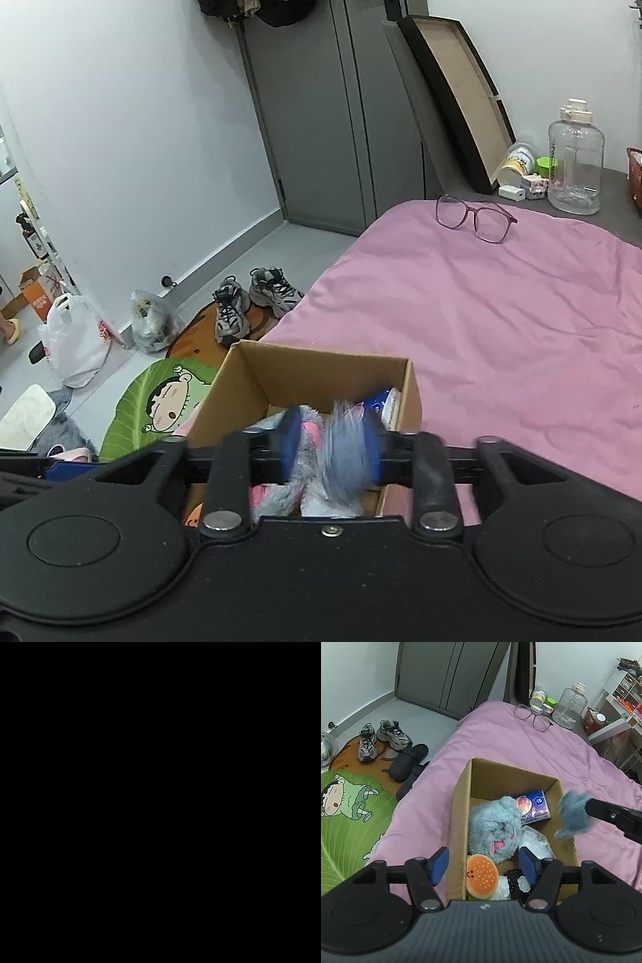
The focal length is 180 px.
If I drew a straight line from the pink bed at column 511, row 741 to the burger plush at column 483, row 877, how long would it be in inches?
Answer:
14.6 inches
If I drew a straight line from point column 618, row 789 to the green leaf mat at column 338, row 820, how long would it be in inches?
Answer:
45.1 inches
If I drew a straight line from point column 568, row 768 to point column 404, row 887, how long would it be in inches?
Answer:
19.5 inches
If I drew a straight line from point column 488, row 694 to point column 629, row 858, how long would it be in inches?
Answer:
46.5 inches
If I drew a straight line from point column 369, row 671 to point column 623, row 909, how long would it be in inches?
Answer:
57.4 inches
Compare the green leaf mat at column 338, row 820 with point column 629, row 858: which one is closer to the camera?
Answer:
point column 629, row 858
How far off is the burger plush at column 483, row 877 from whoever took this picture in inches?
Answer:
8.5 inches
